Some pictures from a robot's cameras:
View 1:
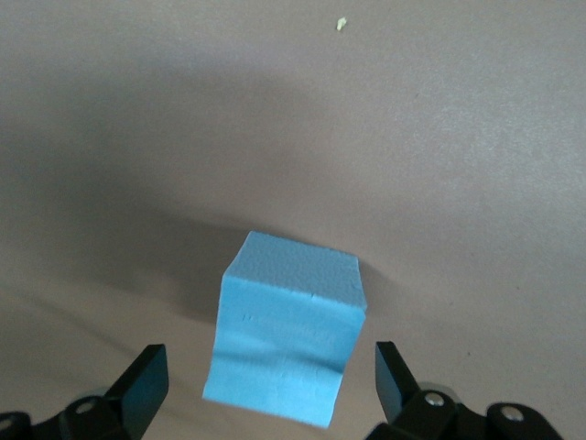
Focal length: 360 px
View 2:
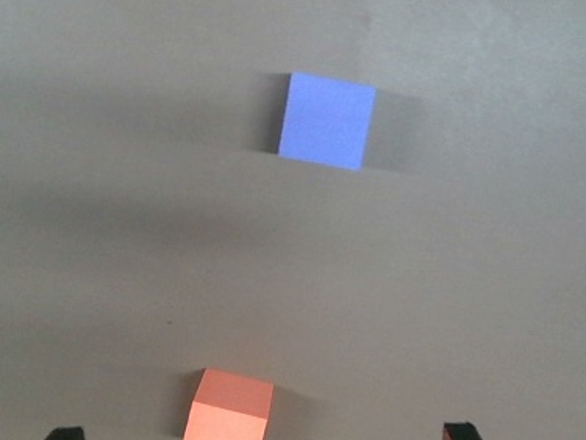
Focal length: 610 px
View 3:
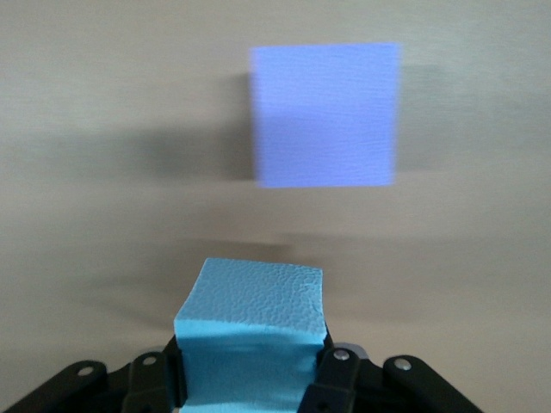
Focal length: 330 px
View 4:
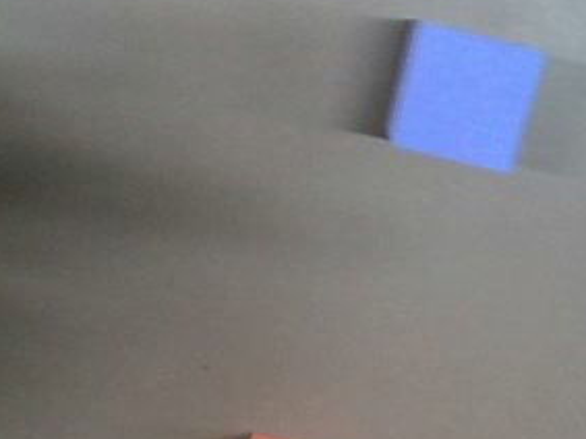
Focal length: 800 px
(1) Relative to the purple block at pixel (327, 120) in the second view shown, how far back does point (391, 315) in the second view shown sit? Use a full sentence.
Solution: Point (391, 315) in the second view shown is farther from the camera than the purple block at pixel (327, 120) in the second view shown by 3.6 inches.
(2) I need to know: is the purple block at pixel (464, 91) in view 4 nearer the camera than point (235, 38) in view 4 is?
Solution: yes
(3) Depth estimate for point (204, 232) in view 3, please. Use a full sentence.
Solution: From where the picture was taken, point (204, 232) in view 3 is about 8.6 inches away.
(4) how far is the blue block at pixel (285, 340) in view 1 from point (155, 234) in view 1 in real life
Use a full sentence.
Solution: As the crow flies, point (155, 234) in view 1 to the blue block at pixel (285, 340) in view 1 is 4.0 inches.
